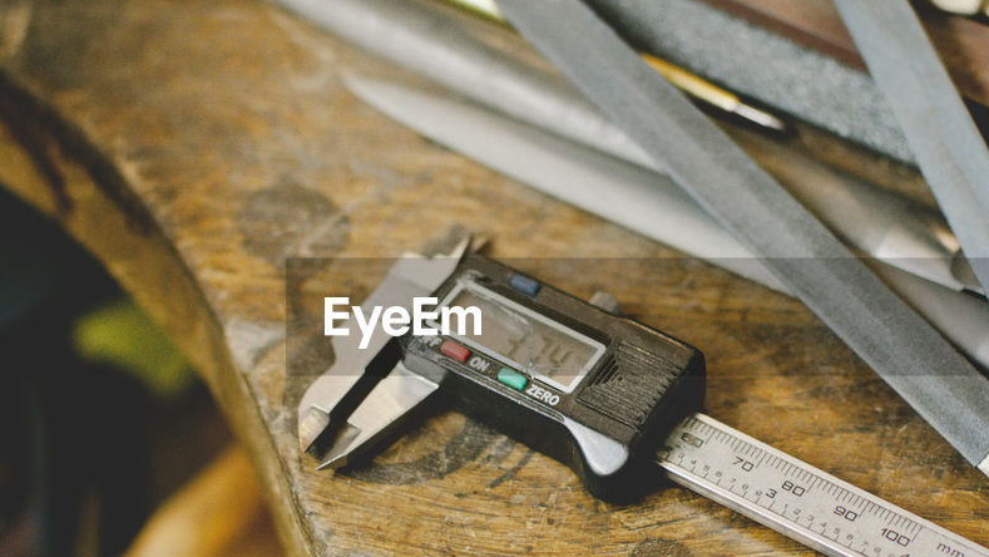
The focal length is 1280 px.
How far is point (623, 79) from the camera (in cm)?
25.8
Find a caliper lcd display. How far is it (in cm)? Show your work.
Location: (525, 338)
Opposite edges: (448, 297), (587, 371)
Span in pixels = √((587 - 448)² + (371 - 297)²) = 157 px
Physical span ≈ 2.9 cm
Distance from the camera = focal length · physical span / span in pixels = 1280 · 2.9 / 157 = 23.6 cm
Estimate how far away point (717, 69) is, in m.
0.271
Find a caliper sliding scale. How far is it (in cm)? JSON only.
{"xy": [659, 424], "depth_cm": 22.7}
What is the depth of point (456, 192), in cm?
27.4
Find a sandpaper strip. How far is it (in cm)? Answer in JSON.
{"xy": [771, 69], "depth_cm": 26.9}
